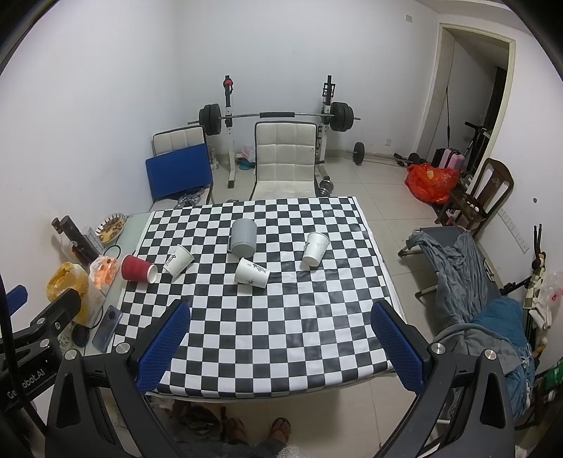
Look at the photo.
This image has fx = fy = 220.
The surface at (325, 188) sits 2.04 meters from the camera.
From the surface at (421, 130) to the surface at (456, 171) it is 0.96 meters.
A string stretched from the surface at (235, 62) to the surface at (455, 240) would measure 2.62 meters.
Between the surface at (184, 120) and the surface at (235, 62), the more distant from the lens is the surface at (184, 120).
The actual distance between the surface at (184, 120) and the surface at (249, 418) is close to 2.58 meters.
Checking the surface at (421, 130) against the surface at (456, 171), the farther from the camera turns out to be the surface at (421, 130).
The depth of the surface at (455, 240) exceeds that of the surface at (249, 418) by 0.51 meters.
